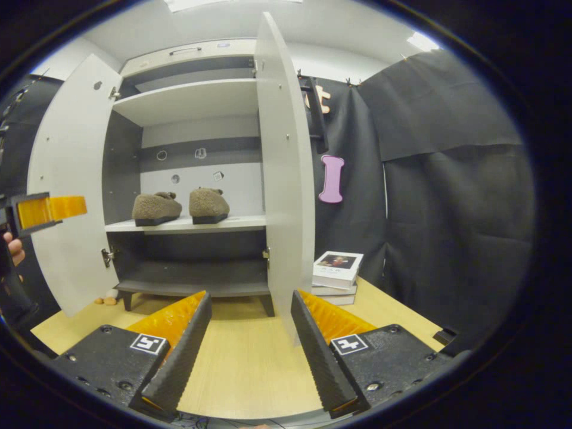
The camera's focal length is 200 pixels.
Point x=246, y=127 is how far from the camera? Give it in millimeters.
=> 655 millimeters
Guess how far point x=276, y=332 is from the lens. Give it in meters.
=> 0.400 meters
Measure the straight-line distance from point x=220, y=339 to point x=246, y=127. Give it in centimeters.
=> 79.4 centimeters
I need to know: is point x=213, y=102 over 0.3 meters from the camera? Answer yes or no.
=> yes
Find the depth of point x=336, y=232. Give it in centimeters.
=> 104.7 centimeters
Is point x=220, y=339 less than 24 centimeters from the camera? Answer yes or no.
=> no
